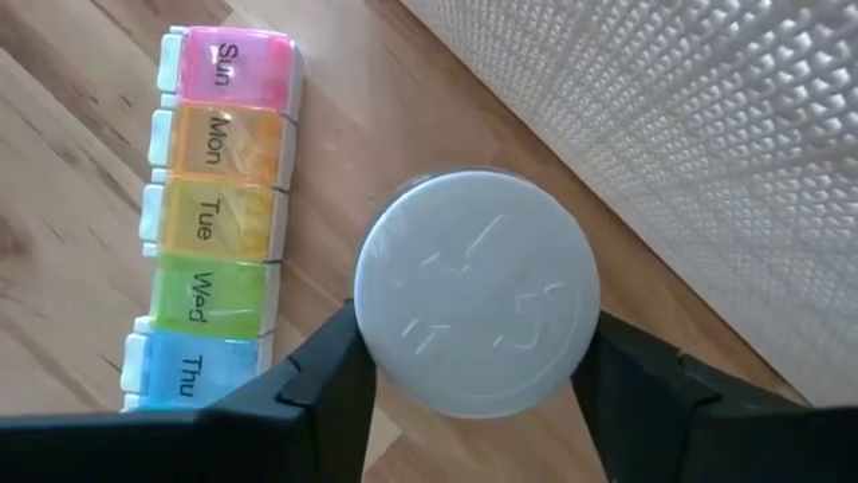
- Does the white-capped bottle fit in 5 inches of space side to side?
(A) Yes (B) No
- A
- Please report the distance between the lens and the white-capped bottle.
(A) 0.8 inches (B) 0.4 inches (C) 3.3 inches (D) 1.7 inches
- C
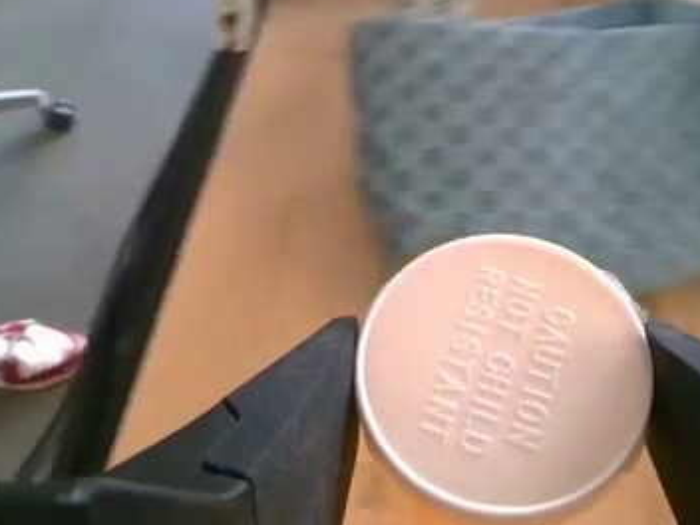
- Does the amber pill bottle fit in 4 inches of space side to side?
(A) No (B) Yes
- B
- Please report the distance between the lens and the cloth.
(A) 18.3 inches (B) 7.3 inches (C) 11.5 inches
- C
